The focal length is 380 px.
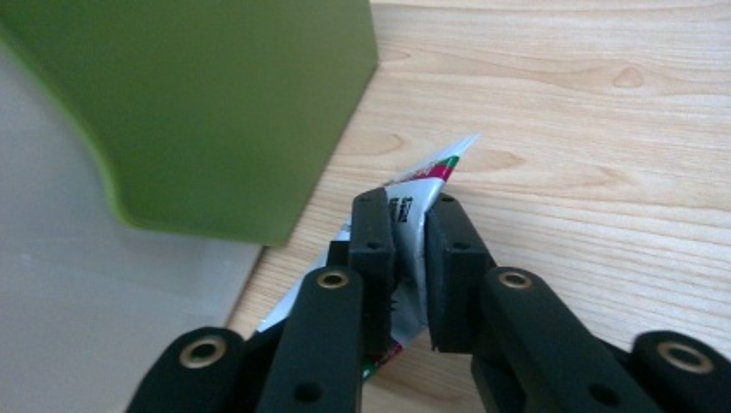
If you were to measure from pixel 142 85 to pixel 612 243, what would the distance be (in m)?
0.147

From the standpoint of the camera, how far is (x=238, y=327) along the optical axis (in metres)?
0.134

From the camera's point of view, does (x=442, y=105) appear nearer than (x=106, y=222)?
No

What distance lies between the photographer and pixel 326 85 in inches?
6.14

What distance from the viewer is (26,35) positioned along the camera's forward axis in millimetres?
61

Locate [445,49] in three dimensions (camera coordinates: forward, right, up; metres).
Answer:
(0.205, 0.044, 0.086)

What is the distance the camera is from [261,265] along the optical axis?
0.483ft

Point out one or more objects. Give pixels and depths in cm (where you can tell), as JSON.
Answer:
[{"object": "thin white packet", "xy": [437, 166]}, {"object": "green lid", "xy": [199, 104], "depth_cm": 9.6}]

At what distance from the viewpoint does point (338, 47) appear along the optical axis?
6.32 inches

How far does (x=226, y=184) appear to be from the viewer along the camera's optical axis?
0.366 ft

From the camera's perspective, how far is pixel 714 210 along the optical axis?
0.128 metres

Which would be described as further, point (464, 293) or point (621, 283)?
point (621, 283)

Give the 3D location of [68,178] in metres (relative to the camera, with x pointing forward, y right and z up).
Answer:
(0.073, -0.058, 0.006)

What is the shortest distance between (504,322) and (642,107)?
5.82 inches

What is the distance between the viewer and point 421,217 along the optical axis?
94 millimetres

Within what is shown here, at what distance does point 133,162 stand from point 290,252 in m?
0.075

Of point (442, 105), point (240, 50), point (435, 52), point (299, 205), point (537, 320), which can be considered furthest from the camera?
point (435, 52)

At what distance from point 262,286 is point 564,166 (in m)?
0.127
